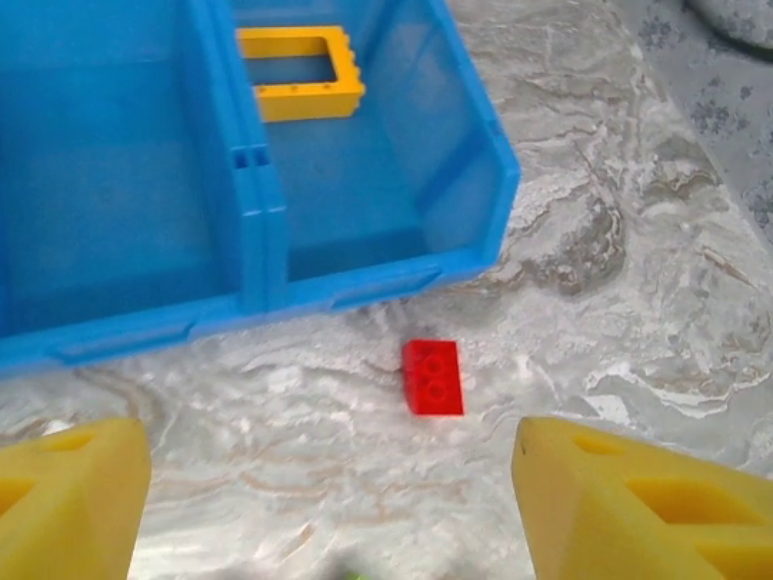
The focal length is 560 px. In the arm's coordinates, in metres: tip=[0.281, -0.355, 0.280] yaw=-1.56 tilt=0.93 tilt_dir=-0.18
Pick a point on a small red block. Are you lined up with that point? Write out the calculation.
Small red block: at (427, 359)
Where the gripper would land if lowered straight down: (218, 496)
Offset right in the image: about 0.125 m
Offset up in the image: about 0.081 m
Image right, in the arm's axes = (cos(yaw), sin(yaw)) = (cos(-1.56), sin(-1.56)) = (0.011, -1.000)
Image up, in the arm's axes = (-sin(yaw), cos(yaw)) = (1.000, 0.011)
Move = offset right * image right + offset up * image up = 0.125 * (0.011, -1.000) + 0.081 * (1.000, 0.011) = (0.082, -0.124) m
New position = tip + move = (0.281, -0.355) + (0.082, -0.124) = (0.363, -0.479) m
Distance to move = sqrt(0.082^2 + (-0.124)^2) = 0.149 m
Lined up (within 0.02 m)? 0.149 >= 0.02, so no
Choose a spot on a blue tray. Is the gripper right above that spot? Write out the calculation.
Blue tray: at (92, 200)
Where the gripper would land if lowered straight down: (218, 496)
Offset right in the image: about -0.097 m
Offset up in the image: about 0.176 m
Image right, in the arm's axes = (cos(yaw), sin(yaw)) = (cos(-1.56), sin(-1.56)) = (0.011, -1.000)
Image up, in the arm's axes = (-sin(yaw), cos(yaw)) = (1.000, 0.011)
Move = offset right * image right + offset up * image up = -0.097 * (0.011, -1.000) + 0.176 * (1.000, 0.011) = (0.175, 0.099) m
New position = tip + move = (0.281, -0.355) + (0.175, 0.099) = (0.456, -0.256) m
Distance to move = sqrt(0.175^2 + 0.099^2) = 0.201 m
Lined up (within 0.02 m)? 0.201 >= 0.02, so no
